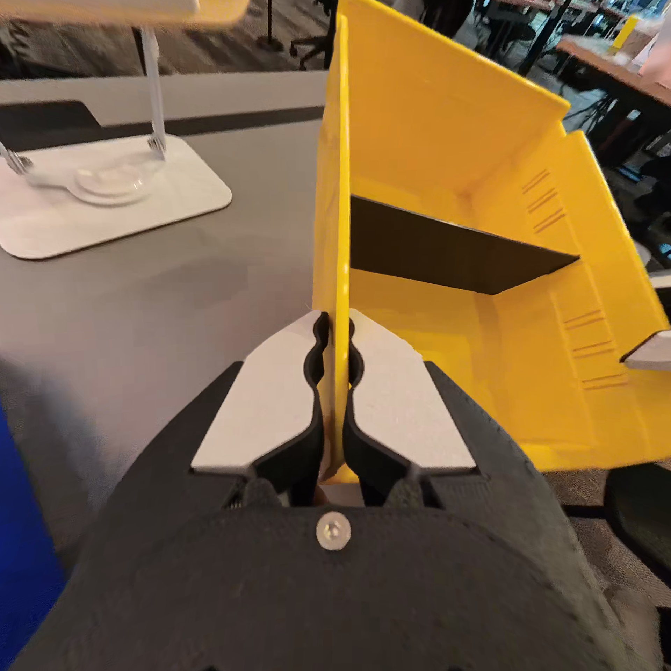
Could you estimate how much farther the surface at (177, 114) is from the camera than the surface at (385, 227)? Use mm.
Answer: ~250mm
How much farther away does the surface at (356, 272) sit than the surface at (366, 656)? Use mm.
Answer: ~185mm
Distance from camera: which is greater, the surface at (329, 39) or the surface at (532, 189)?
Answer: The surface at (329, 39)
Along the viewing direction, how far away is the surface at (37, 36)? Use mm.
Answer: ~1757mm
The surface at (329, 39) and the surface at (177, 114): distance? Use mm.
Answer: ~2421mm
